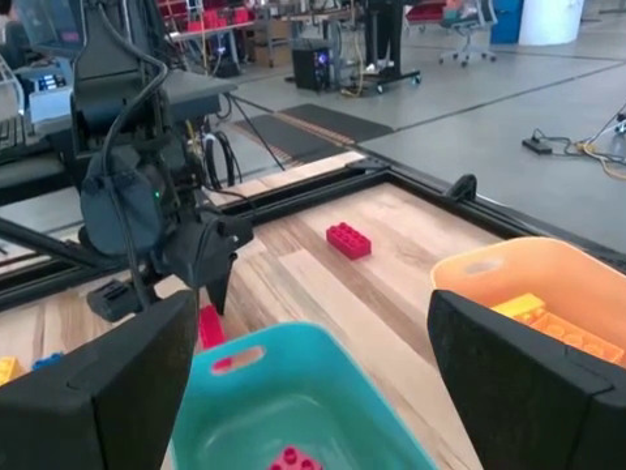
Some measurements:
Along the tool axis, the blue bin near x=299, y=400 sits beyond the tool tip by 20.3 centimeters.
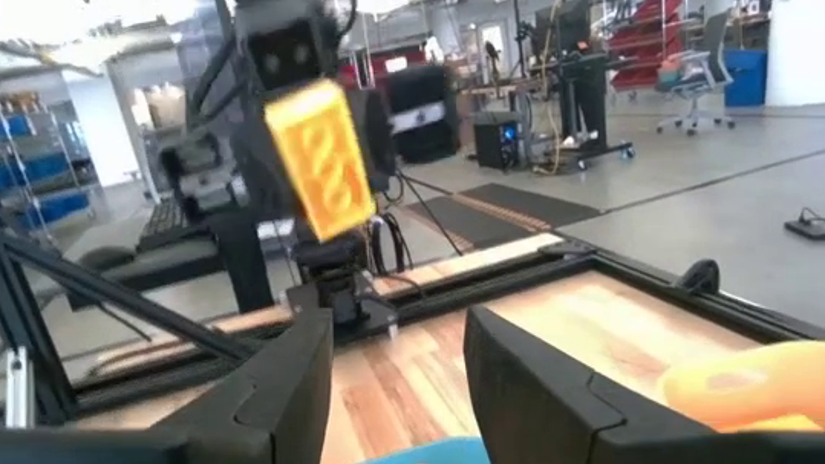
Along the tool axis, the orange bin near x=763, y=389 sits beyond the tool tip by 19.9 centimeters.
